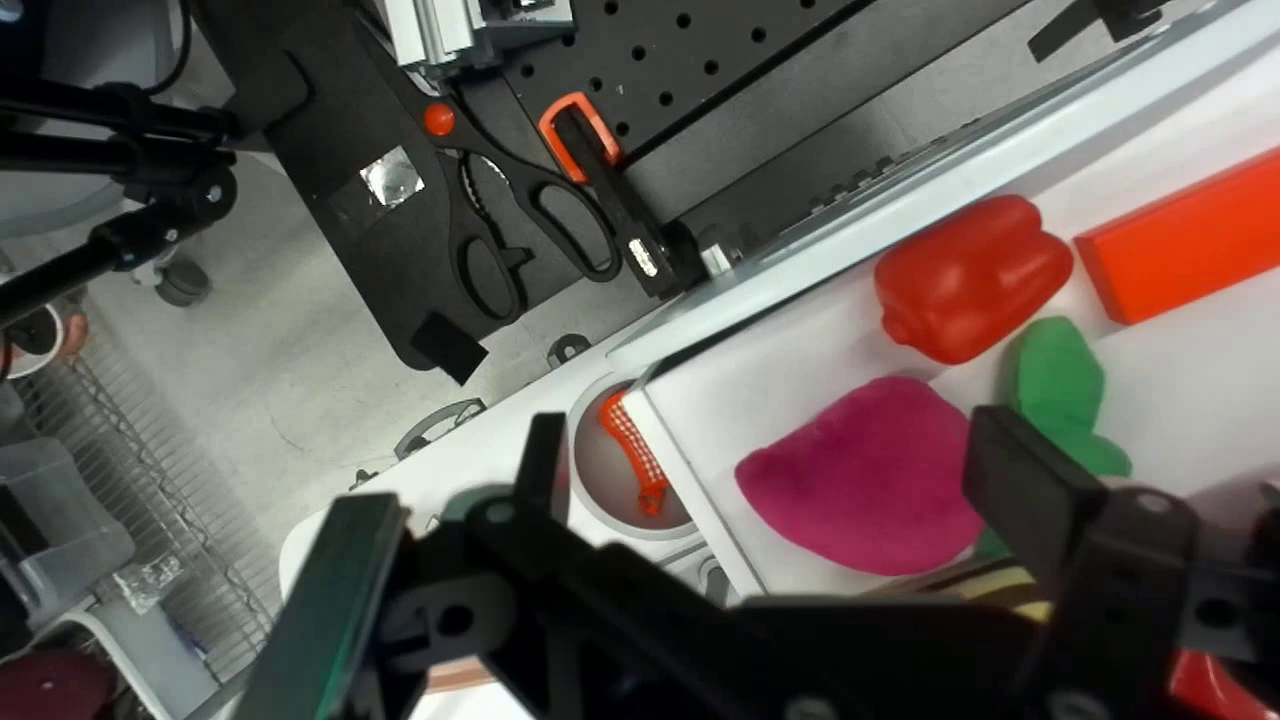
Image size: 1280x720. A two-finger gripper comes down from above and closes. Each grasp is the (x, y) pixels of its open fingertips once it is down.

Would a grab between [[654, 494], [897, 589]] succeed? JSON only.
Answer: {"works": false, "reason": "slips"}

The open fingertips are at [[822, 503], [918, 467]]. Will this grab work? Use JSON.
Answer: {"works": false, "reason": "too_narrow"}

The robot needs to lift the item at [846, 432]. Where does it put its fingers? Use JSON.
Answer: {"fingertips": [[729, 512], [981, 447]]}

